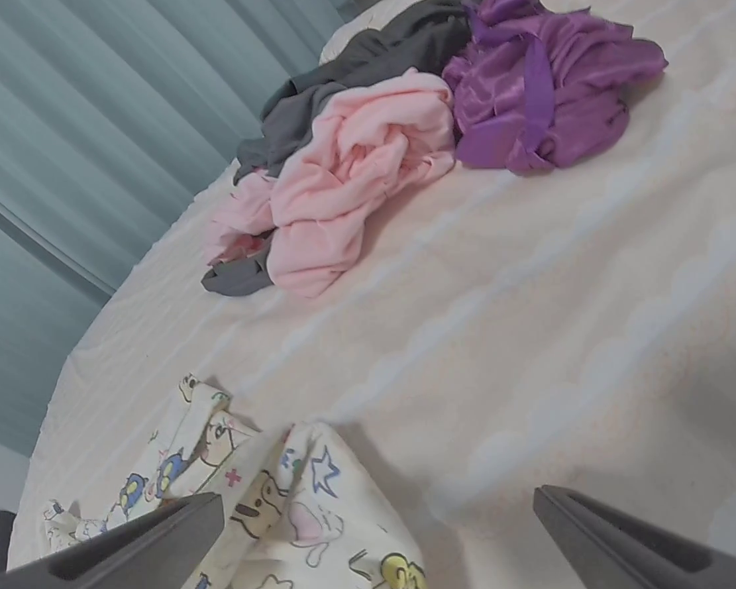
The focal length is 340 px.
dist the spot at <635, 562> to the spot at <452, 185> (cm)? ~25.9 centimeters
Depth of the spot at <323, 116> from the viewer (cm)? ~26.0 centimeters
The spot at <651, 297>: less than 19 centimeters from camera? yes
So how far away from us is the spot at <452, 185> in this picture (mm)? ~263 millimeters
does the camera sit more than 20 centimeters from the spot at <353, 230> yes
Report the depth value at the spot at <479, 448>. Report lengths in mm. ~131 millimeters
